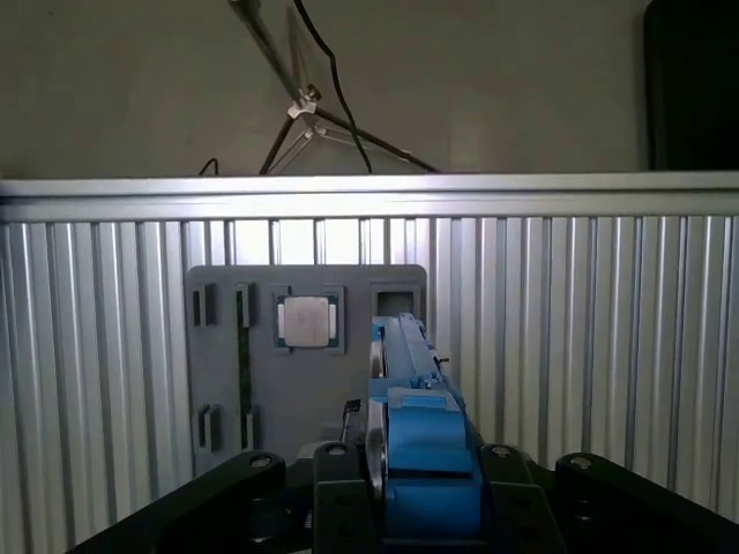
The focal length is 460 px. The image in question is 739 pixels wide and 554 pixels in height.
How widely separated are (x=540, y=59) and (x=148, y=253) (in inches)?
46.15

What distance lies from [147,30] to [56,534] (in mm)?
1247

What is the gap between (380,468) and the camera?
4.47 inches

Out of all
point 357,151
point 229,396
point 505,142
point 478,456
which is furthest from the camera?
point 505,142

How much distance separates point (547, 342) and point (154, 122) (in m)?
1.200

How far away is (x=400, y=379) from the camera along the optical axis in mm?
151

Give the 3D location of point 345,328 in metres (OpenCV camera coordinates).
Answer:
(-0.020, 0.039, 0.395)

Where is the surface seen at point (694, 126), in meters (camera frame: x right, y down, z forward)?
(0.789, -0.381, 1.095)

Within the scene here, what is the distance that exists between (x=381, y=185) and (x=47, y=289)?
12.15 inches

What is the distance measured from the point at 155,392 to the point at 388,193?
272 mm

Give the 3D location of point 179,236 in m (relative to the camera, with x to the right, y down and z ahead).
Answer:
(-0.165, -0.042, 0.398)

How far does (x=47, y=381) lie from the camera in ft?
1.328

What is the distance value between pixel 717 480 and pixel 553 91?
1.057m

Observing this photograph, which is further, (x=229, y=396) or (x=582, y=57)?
(x=582, y=57)

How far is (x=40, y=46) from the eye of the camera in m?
1.218

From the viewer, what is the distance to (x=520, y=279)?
40.3cm

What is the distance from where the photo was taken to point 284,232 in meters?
0.398

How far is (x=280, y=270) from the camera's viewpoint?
0.394 metres

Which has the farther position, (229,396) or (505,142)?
(505,142)

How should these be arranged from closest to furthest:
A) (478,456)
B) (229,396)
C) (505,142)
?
(478,456) → (229,396) → (505,142)

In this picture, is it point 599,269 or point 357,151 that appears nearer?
point 599,269

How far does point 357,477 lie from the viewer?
0.331ft

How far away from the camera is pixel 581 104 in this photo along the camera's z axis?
3.933 feet
